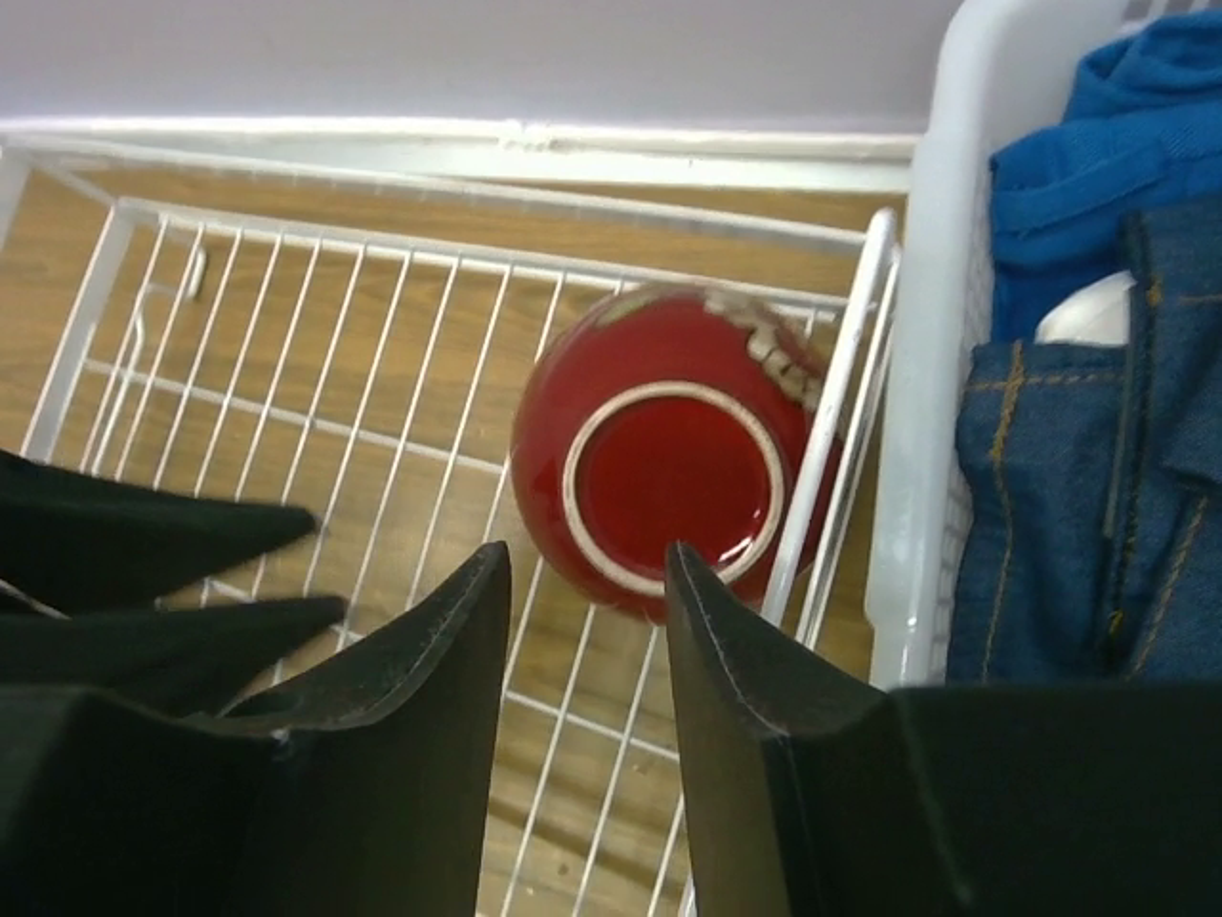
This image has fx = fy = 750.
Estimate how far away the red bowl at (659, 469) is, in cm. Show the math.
True span ≈ 9.6 cm
Edge pixels: (613, 608), (700, 287)
Span in the image = √((700 - 613)² + (608 - 287)²) = 333 px
Distance = focal length · true span / span in the image = 750 · 9.6 / 333 = 21.6 cm
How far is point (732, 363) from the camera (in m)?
0.204
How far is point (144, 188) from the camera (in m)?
0.472
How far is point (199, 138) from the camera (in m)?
0.472
